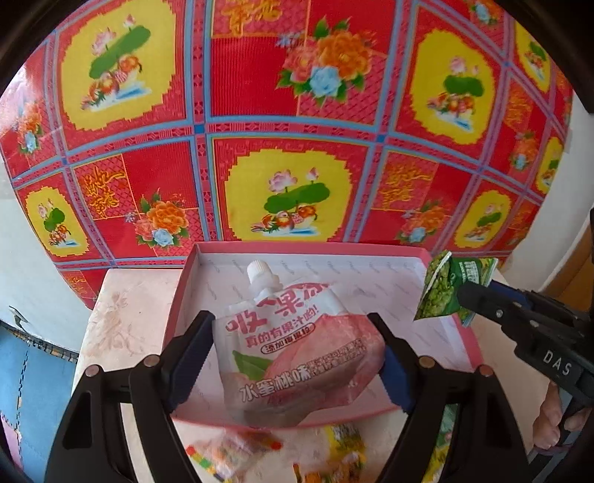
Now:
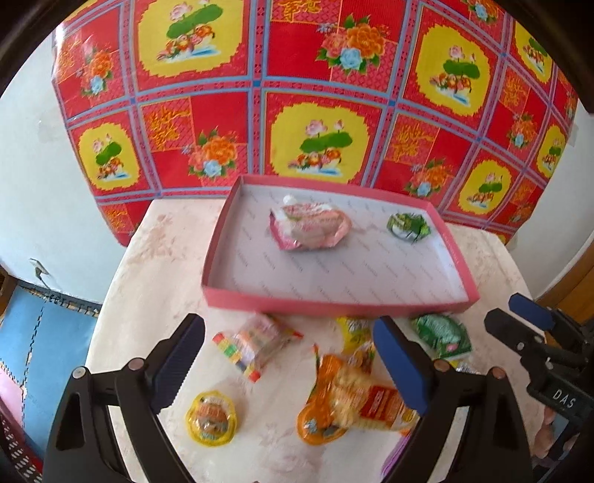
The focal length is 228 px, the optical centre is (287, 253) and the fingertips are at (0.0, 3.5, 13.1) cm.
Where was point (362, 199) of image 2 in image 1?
[346, 256]
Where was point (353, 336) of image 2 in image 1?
[339, 444]
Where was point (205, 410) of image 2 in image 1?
out of view
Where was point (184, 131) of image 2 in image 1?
[123, 197]
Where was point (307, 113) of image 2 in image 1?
[269, 162]
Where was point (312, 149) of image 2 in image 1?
[279, 208]
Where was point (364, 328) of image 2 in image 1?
[352, 433]
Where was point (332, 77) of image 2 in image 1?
[299, 110]
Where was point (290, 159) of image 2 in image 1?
[254, 222]
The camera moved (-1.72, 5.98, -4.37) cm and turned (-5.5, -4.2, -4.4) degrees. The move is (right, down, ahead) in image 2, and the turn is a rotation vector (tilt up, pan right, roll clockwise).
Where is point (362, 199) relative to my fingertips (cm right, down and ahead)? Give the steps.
Match in image 1: (346, 256)
Lens distortion: too large to triangulate
Depth ≈ 29.3 cm
Right of the camera ≈ 10.3 cm
Down from the camera ≈ -7.4 cm
Offset = (right, down, depth) - fingertips = (10.3, -7.4, 29.3) - (0.0, 3.5, 13.1) = (10.3, -10.9, 16.2) cm
Would closing now pinch that exact spot? no
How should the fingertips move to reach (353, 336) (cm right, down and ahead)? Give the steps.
Match in image 1: (339, 444)
Lens distortion: too large to triangulate
Depth ≈ 16.9 cm
Right of the camera ≈ 5.3 cm
Down from the camera ≈ 6.6 cm
Offset = (right, down, depth) - fingertips = (5.3, 6.6, 16.9) - (0.0, 3.5, 13.1) = (5.3, 3.1, 3.8) cm
Would closing now pinch that exact spot? no
